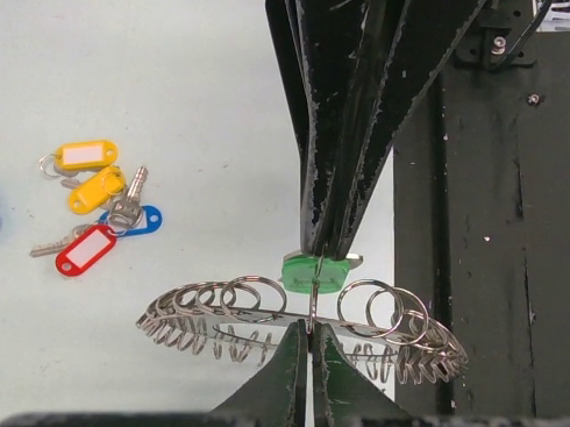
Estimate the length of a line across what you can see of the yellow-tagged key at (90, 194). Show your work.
Actual size ≈ 4.8 cm
Edges: (70, 208), (123, 173)
Apparent size = √((123 - 70)² + (208 - 173)²) = 64 px
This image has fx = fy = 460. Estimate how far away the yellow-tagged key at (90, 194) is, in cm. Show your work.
Depth = focal length × actual size / apparent size = 460 × 4.8 / 64 = 34.5 cm
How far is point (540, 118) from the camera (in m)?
0.38
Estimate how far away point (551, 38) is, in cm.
39.6
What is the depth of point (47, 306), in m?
0.34
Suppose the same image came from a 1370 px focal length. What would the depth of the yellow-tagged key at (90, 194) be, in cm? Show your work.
Depth = focal length × actual size / apparent size = 1370 × 4.8 / 64 = 102.8 cm
